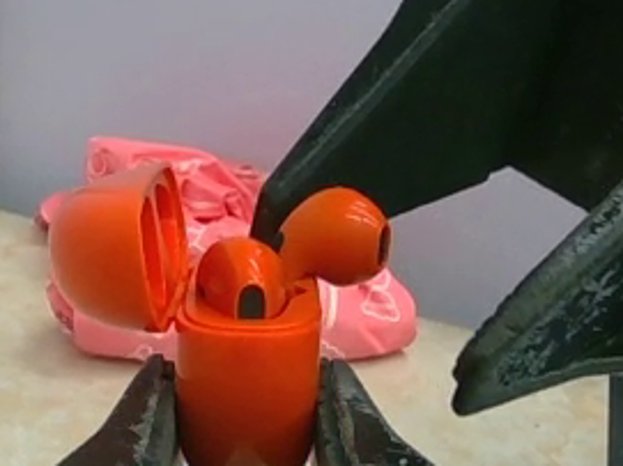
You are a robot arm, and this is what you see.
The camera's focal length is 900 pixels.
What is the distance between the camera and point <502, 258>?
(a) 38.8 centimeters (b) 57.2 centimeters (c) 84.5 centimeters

(c) 84.5 centimeters

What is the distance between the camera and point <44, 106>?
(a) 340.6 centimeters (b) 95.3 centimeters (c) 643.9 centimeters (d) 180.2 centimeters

(b) 95.3 centimeters

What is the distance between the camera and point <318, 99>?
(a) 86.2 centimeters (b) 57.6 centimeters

(a) 86.2 centimeters

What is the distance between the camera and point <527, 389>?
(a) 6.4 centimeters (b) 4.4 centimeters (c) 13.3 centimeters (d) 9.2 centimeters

(c) 13.3 centimeters

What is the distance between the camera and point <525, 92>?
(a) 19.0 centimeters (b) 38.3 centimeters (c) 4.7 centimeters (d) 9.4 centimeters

(a) 19.0 centimeters

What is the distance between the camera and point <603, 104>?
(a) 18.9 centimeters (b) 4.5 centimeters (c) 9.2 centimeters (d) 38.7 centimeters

(a) 18.9 centimeters

